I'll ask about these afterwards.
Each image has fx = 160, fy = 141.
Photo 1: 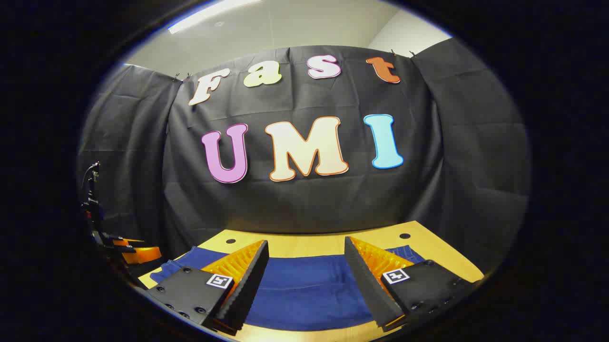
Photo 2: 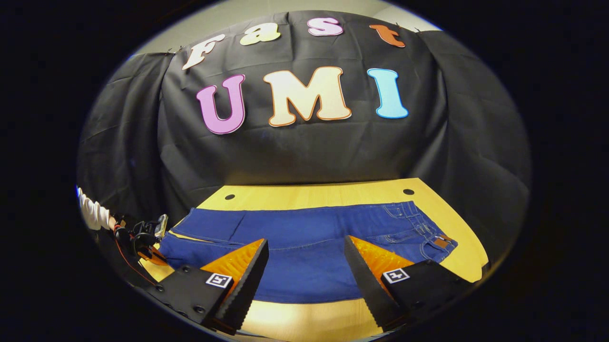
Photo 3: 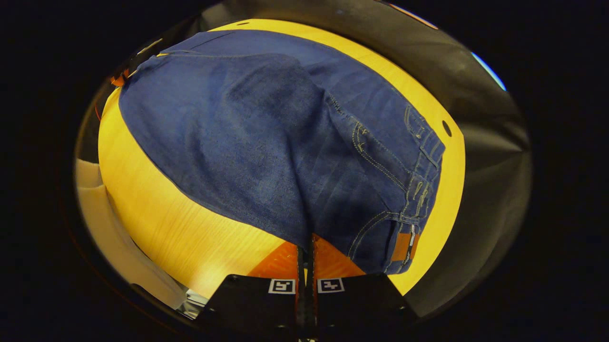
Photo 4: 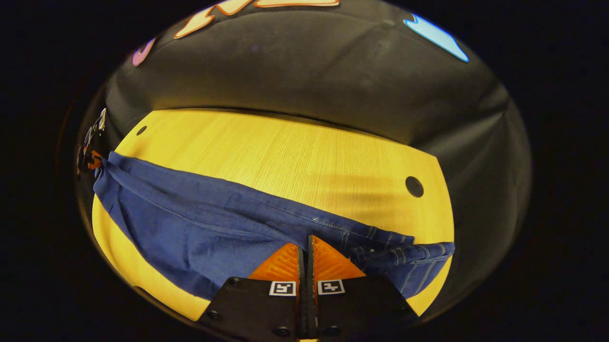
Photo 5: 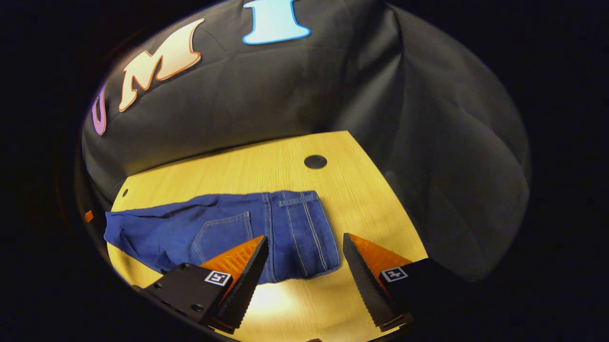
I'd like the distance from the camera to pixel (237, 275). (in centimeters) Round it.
roughly 7 cm

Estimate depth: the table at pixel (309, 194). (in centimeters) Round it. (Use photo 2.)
roughly 67 cm

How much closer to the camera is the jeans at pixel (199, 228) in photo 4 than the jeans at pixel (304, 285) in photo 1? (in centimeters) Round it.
17 cm

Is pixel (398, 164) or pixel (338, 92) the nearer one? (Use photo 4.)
pixel (338, 92)

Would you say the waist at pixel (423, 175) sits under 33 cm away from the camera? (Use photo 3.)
yes

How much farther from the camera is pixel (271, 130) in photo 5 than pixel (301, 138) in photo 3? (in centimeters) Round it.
27 cm

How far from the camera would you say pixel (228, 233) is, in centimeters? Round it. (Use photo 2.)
roughly 41 cm

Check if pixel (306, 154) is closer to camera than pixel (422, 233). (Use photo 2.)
no

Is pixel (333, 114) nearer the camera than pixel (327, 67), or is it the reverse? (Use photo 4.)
pixel (327, 67)

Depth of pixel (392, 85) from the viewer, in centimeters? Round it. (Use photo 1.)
roughly 66 cm

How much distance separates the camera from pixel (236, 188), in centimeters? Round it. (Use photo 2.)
roughly 78 cm

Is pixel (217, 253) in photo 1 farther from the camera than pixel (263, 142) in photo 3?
yes

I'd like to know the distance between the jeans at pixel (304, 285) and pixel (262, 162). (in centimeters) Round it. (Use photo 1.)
roughly 61 cm

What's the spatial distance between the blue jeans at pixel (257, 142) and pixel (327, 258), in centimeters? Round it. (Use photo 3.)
roughly 13 cm

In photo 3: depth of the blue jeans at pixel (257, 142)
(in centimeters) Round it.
roughly 14 cm

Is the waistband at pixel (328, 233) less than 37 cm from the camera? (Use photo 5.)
yes

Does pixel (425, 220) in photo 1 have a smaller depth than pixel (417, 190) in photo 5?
no

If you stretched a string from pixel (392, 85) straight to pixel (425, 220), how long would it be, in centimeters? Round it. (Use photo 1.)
roughly 95 cm

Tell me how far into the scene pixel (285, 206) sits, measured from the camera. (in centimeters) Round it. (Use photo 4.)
roughly 21 cm

